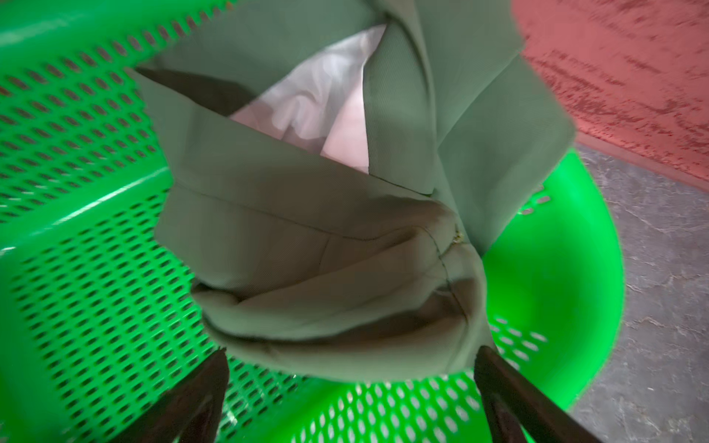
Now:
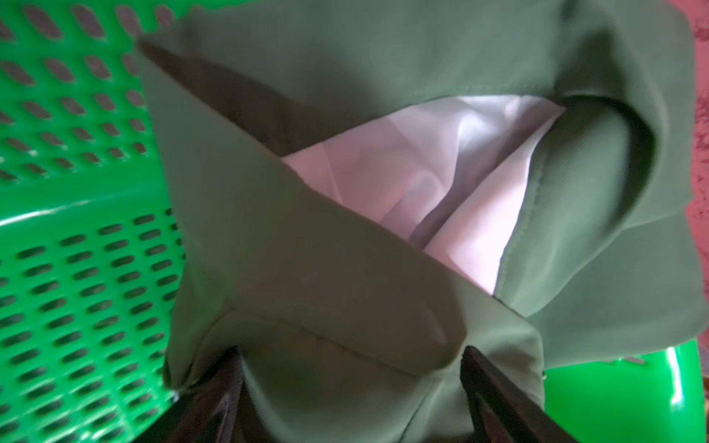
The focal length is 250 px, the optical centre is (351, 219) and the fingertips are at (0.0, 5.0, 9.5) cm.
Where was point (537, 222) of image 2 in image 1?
[378, 107]
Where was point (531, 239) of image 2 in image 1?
[383, 121]
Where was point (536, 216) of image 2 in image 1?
[375, 103]
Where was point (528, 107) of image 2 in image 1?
[372, 36]
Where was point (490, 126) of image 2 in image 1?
[349, 58]
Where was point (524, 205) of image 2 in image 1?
[365, 98]
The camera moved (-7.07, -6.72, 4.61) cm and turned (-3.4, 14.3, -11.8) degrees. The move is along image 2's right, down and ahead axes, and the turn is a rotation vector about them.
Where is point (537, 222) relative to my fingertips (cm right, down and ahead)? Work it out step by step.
Match in image 1: (378, 107)
Lens distortion: small
Corrected for the turn = (378, 107) rotated by (3.4, -14.3, 11.8) degrees = (340, 91)
Shift in x = 340 - 537 = -197 px
Pixels from centre = 340 - 351 = -11 px
Depth = (focal length * move right - pixels from centre * move ahead) / shift = (250 * (-7.07) - (-11) * 4.61) / (-197) = (-1767.5 - (-50.71)) / (-197) = -1716.79 / (-197) = 8.7 cm
Right of the camera = (x - centre x) * depth / focal length = (537 - 351) * 8.7 / 250 = 6.5 cm
Down from the camera = (y - centre y) * depth / focal length = (222 - 219) * 8.7 / 250 = 0.1 cm
Offset = (right, down, depth) - fingertips = (6.5, 0.1, 8.7) - (0.0, 5.0, 9.5) = (6.5, -4.9, -0.8) cm
Between the fingers? no
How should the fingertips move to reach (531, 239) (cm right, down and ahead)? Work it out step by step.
Match in image 1: (383, 121)
Lens distortion: small
Corrected for the turn = (383, 121) rotated by (3.4, -14.3, 11.8) degrees = (342, 107)
Shift in x = 342 - 531 = -189 px
Pixels from centre = 342 - 351 = -9 px
Depth = (focal length * move right - pixels from centre * move ahead) / shift = (250 * (-7.07) - (-9) * 4.61) / (-189) = (-1767.5 - (-41.49)) / (-189) = -1726.01 / (-189) = 9.1 cm
Right of the camera = (x - centre x) * depth / focal length = (531 - 351) * 9.1 / 250 = 6.6 cm
Down from the camera = (y - centre y) * depth / focal length = (239 - 219) * 9.1 / 250 = 0.7 cm
Offset = (right, down, depth) - fingertips = (6.6, 0.7, 9.1) - (0.0, 5.0, 9.5) = (6.6, -4.3, -0.4) cm
Between the fingers? no
